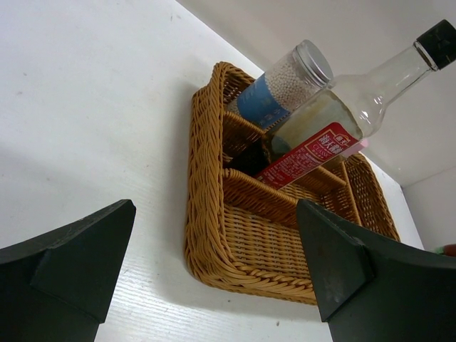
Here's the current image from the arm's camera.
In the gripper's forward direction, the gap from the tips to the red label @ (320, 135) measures 110 mm.
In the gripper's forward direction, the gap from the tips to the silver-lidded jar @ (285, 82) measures 201 mm.
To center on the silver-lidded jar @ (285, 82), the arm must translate right.
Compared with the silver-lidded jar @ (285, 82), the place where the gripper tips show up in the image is lower.
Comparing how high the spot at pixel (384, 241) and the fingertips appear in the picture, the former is lower.
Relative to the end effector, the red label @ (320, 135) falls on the right.
